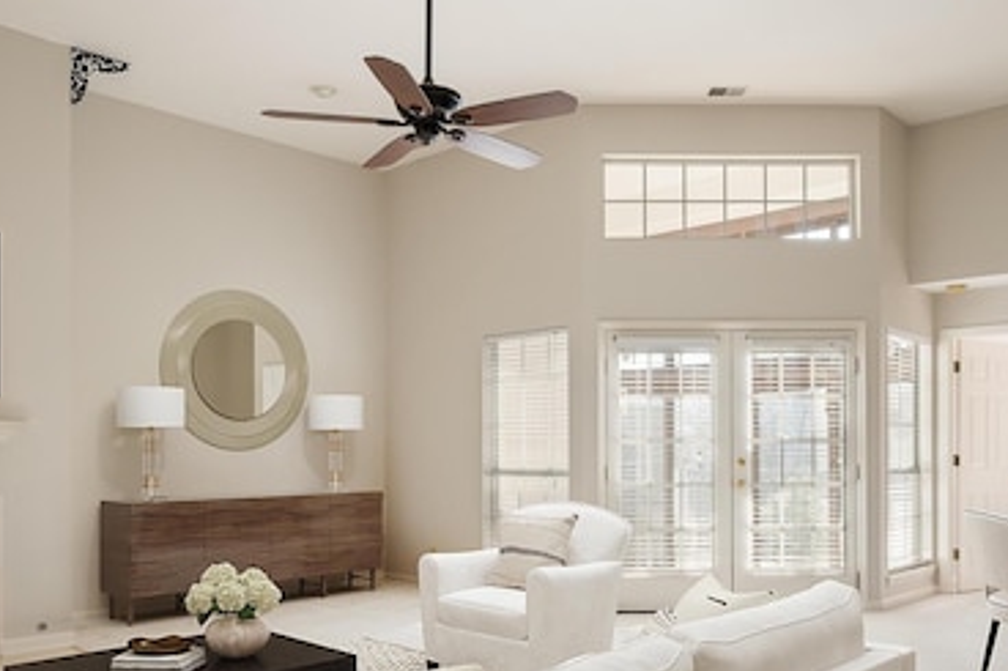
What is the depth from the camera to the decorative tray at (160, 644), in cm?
336.5
